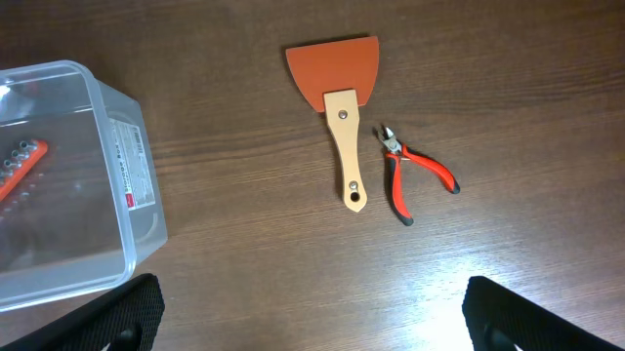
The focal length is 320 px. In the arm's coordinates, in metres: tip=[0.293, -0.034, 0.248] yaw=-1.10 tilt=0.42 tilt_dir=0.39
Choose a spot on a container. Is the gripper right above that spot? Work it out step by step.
Container: at (83, 228)
Spot straight below the gripper: (302, 202)
Offset right in the image ≈ -0.244 m
Offset up in the image ≈ -0.030 m
Image right, in the arm's axes = (cos(yaw), sin(yaw)) = (cos(-1.10), sin(-1.10)) = (0.454, -0.891)
Image up, in the arm's axes = (-sin(yaw), cos(yaw)) = (0.891, 0.454)
Move = offset right × image right + offset up × image up = -0.244 × (0.454, -0.891) + (-0.030) × (0.891, 0.454) = (-0.138, 0.204) m
Target = tip + move = (0.293, -0.034) + (-0.138, 0.204) = (0.155, 0.170) m
Distance to move = √((-0.138)² + 0.204²) = 0.246 m
Lined up (within 0.02 m)? 0.246 ≥ 0.02, so no
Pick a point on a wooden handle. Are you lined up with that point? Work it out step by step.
Wooden handle: at (342, 102)
Spot straight below the gripper: (302, 202)
Offset right in the image ≈ 0.041 m
Offset up in the image ≈ 0.108 m
Image right, in the arm's axes = (cos(yaw), sin(yaw)) = (cos(-1.10), sin(-1.10)) = (0.454, -0.891)
Image up, in the arm's axes = (-sin(yaw), cos(yaw)) = (0.891, 0.454)
Move = offset right × image right + offset up × image up = 0.041 × (0.454, -0.891) + 0.108 × (0.891, 0.454) = (0.115, 0.013) m
Target = tip + move = (0.293, -0.034) + (0.115, 0.013) = (0.408, -0.021) m
Distance to move = √(0.115² + 0.013²) = 0.116 m
Lined up (within 0.02 m)? 0.116 ≥ 0.02, so no
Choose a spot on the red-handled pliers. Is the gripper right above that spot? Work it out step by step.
Red-handled pliers: at (400, 151)
Spot straight below the gripper: (302, 202)
Offset right in the image ≈ 0.108 m
Offset up in the image ≈ 0.057 m
Image right, in the arm's axes = (cos(yaw), sin(yaw)) = (cos(-1.10), sin(-1.10)) = (0.454, -0.891)
Image up, in the arm's axes = (-sin(yaw), cos(yaw)) = (0.891, 0.454)
Move = offset right × image right + offset up × image up = 0.108 × (0.454, -0.891) + 0.057 × (0.891, 0.454) = (0.100, -0.070) m
Target = tip + move = (0.293, -0.034) + (0.100, -0.070) = (0.393, -0.104) m
Distance to move = √(0.100² + (-0.070)²) = 0.122 m
Lined up (within 0.02 m)? 0.122 ≥ 0.02, so no
